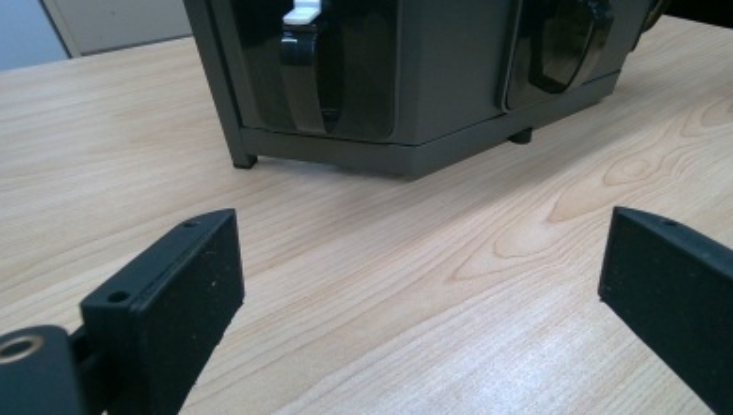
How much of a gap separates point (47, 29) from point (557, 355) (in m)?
1.530

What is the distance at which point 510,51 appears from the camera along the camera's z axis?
212mm

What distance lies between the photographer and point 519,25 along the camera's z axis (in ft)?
0.670

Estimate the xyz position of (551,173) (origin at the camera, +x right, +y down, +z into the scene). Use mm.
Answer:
(115, -21, 249)

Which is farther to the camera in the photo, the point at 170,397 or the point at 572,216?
the point at 572,216

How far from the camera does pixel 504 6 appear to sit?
7.73 inches

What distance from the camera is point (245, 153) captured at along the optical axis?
25.0 centimetres

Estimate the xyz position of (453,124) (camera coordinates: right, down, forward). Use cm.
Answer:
(4.9, -4.6, 22.7)

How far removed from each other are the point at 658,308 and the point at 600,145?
229 mm

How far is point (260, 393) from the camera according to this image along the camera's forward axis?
14.7 cm

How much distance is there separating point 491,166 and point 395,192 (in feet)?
0.221

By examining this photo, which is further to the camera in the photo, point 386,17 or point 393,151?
point 393,151

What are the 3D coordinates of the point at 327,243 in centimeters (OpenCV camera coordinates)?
(-1.9, 1.8, 20.7)

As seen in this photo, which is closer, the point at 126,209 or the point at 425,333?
the point at 425,333

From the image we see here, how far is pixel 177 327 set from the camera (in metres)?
0.069

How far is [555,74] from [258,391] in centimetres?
22.2

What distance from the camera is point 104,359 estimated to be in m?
0.061

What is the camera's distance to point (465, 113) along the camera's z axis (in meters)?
0.227

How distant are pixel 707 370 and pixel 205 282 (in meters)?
0.091

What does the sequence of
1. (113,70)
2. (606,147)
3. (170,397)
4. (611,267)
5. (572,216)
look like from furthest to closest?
(113,70), (606,147), (572,216), (611,267), (170,397)

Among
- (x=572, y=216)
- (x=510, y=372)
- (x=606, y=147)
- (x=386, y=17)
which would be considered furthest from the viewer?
(x=606, y=147)

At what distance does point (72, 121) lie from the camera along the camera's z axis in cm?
32.2

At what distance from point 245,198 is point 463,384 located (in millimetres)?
155
